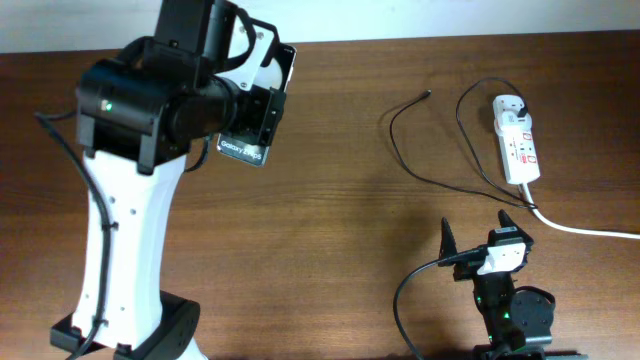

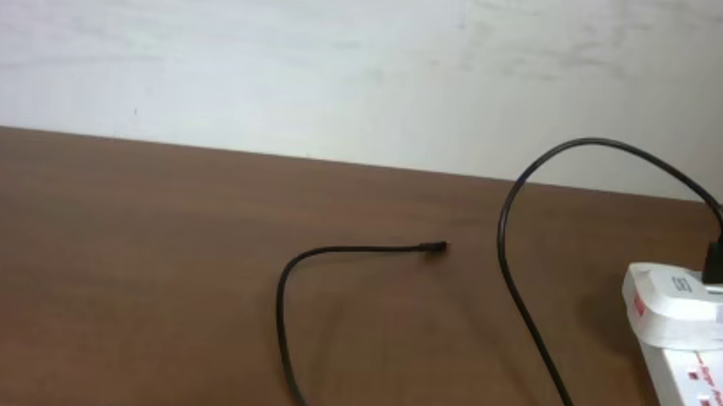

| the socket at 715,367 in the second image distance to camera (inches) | 12 |
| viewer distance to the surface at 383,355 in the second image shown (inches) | 14 |
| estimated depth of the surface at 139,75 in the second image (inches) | 25 |
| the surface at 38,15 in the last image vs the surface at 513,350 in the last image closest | surface at 513,350 in the last image |
